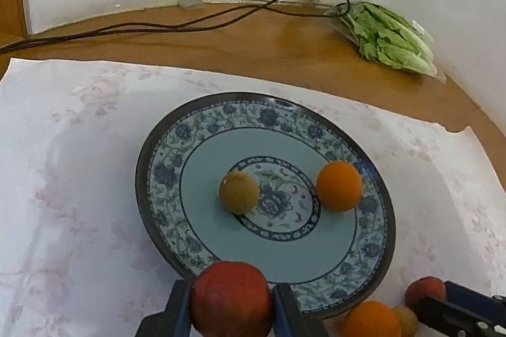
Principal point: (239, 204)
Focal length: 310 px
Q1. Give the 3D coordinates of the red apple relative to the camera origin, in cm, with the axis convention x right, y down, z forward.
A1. (0.1, 3.2, 10.4)

